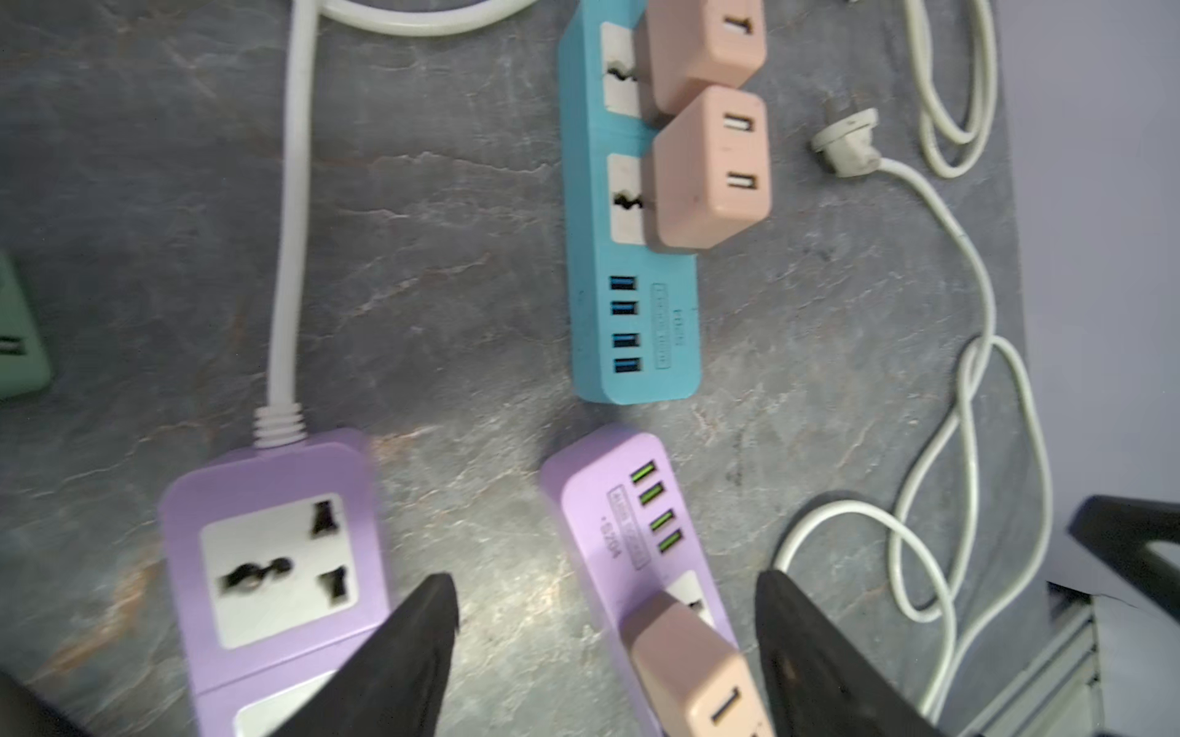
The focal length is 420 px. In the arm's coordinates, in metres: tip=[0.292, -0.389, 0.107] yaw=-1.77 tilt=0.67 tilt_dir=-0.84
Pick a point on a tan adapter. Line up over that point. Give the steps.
Tan adapter: pixel (694, 671)
Where the gripper would land: (500, 503)
Offset right in the image ≈ 0.046 m
Offset up in the image ≈ -0.040 m
Image right, in the arm's axes = (cos(yaw), sin(yaw)) = (cos(-1.77), sin(-1.77)) = (-0.198, -0.980)
Image up, in the arm's axes = (-sin(yaw), cos(yaw)) = (0.980, -0.198)
Move = offset right × image right + offset up × image up = 0.046 × (-0.198, -0.980) + (-0.040) × (0.980, -0.198) = (-0.048, -0.037) m
Goal = tip + move = (0.292, -0.389) + (-0.048, -0.037) = (0.244, -0.426) m
Distance to move = √((-0.048)² + (-0.037)²) = 0.061 m
Lined up already (within 0.02 m)? 0.061 ≥ 0.02, so no
